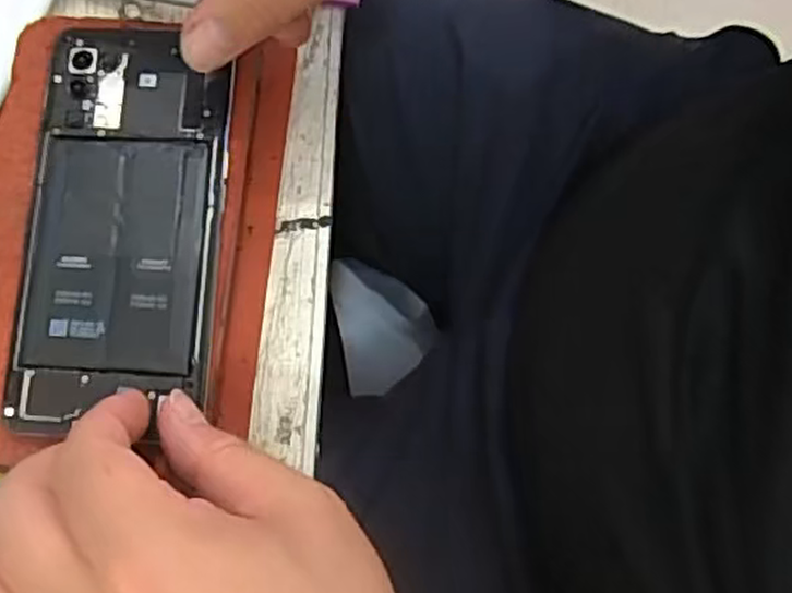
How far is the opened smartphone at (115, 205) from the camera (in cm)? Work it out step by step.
Edge pixels: (118, 26), (60, 434)
Real size parallel to the image plane ≈ 15.1 cm
Size in the image = sqrt((118 - 60)^2 + (434 - 26)^2) = 412 px
Focal length ≈ 830 px
Depth = focal length * real size / size in the image = 830 * 15.1 / 412 = 30.4 cm
